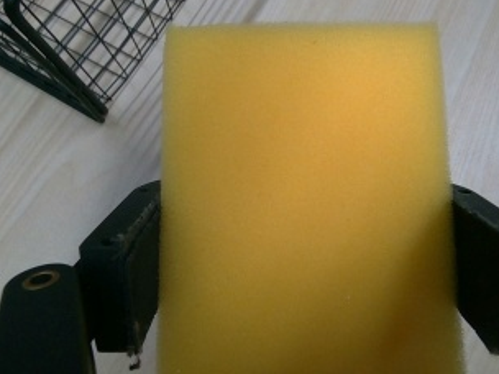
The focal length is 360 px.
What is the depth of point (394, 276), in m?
0.080
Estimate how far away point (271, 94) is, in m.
0.083
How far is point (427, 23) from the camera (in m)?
0.194
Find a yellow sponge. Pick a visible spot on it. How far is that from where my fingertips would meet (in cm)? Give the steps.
Where the fingertips would meet: at (298, 201), depth ~ 11.4 cm
Yellow sponge: at (306, 202), depth ~ 8.1 cm
Forward = object depth - fingertip depth = 8.1 - 11.4 = -3.3 cm
Right of the fingertips ~ -0.1 cm
Down from the fingertips ~ -0.2 cm
Total distance = sqrt(forward**2 + right**2 + down**2) = sqrt((-3.3)**2 + (-0.1)**2 + (-0.2)**2) = 3.3 cm
